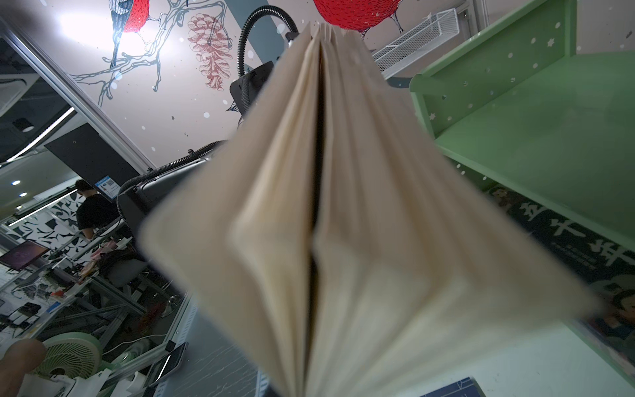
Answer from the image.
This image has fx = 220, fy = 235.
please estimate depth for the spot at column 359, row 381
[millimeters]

The spot at column 359, row 381 sits about 65 millimeters away.

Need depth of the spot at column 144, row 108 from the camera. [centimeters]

It's about 65.1 centimeters away.

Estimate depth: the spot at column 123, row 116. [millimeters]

I'd say 655 millimeters.

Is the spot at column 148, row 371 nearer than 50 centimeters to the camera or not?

nope

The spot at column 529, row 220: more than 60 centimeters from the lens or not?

nope

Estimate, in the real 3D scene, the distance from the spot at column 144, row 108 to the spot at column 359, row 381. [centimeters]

83.3 centimeters

